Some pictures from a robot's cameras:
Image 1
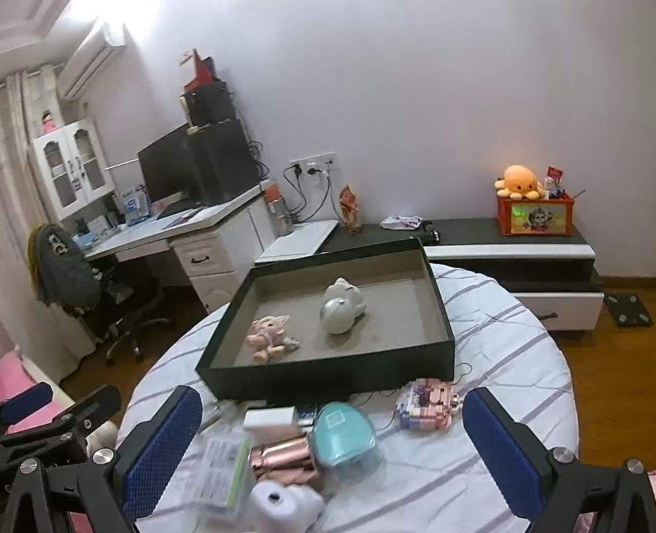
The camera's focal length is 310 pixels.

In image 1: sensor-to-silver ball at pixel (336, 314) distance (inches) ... 14.6
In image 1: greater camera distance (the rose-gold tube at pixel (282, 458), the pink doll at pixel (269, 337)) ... pink doll
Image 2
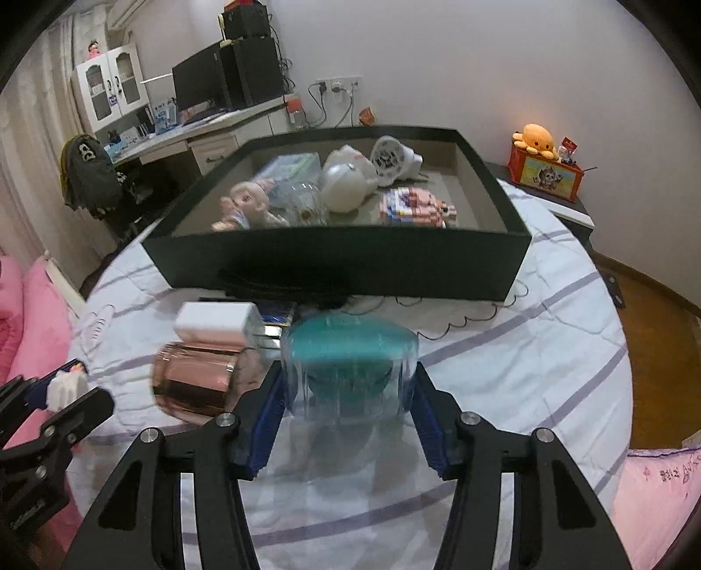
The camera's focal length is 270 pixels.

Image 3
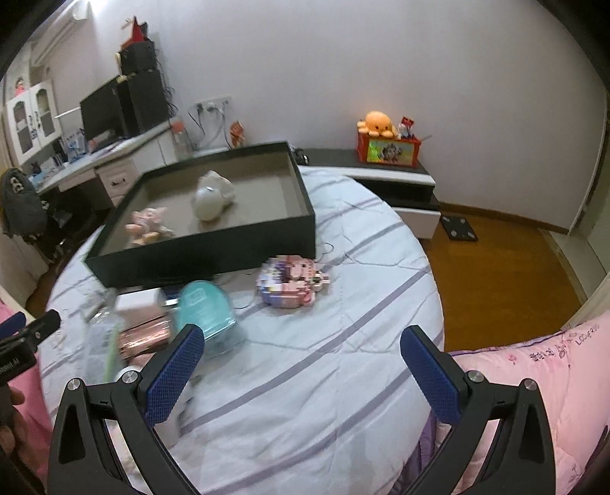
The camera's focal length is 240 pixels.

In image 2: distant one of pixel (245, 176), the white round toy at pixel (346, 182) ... pixel (245, 176)
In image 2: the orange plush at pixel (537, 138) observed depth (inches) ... 28.5
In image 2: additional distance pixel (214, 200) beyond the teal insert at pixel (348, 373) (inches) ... 6.6
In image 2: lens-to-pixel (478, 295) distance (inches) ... 6.4
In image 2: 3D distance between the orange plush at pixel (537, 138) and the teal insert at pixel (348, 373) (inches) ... 46.9
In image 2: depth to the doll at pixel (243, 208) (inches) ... 8.4
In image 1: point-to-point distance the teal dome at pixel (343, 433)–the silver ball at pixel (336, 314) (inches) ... 6.3
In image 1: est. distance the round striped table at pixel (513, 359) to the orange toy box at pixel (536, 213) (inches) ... 41.3
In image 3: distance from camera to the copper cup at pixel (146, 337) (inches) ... 5.8
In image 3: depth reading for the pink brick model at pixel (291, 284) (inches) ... 7.9
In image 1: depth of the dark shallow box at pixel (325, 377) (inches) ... 11.6
